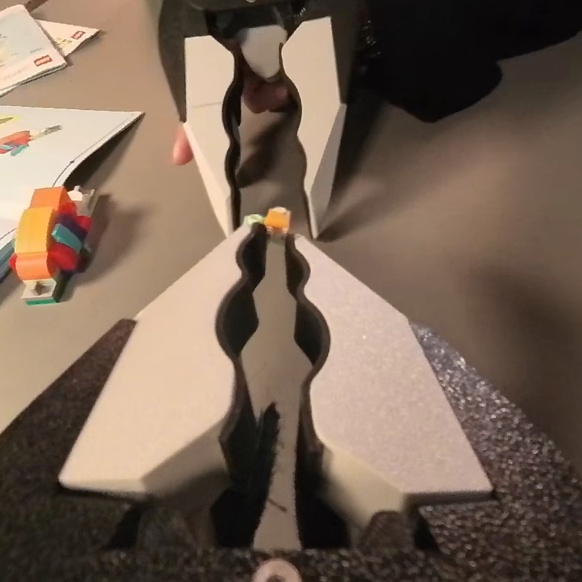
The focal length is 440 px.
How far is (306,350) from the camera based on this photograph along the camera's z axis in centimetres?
11.0

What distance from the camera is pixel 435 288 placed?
202mm

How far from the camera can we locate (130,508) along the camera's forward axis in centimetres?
6.1

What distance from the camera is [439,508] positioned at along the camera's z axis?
2.49 inches

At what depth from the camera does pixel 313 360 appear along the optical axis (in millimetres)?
103

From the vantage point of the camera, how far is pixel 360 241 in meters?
0.223

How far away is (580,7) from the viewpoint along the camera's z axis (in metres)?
0.293

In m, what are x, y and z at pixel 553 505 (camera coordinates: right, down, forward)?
(0.037, 0.030, 0.065)

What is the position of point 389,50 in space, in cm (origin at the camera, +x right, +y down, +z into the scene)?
(5.9, -14.8, 27.2)

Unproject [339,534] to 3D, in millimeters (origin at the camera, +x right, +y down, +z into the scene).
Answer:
(15, 79, 146)

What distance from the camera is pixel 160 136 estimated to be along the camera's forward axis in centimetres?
30.1

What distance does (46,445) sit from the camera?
0.068 m
